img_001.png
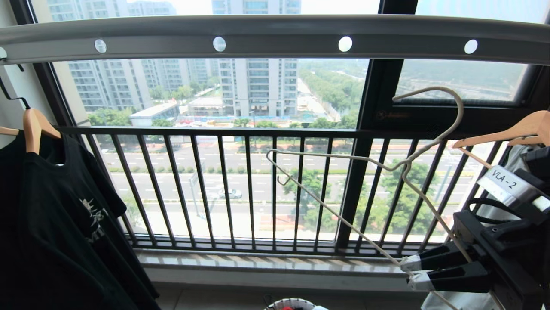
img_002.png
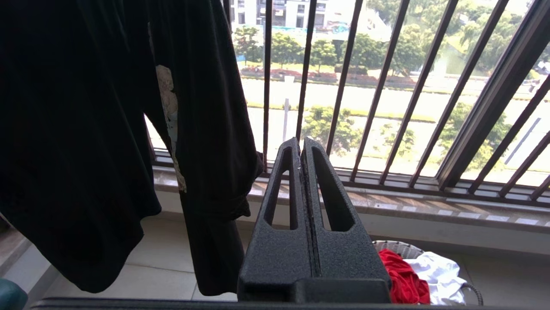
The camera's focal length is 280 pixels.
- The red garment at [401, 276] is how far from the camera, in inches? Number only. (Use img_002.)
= 33.5
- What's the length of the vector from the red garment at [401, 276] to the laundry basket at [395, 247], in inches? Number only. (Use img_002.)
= 5.3
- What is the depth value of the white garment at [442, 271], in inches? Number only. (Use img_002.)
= 34.5
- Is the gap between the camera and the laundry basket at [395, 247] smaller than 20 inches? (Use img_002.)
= No
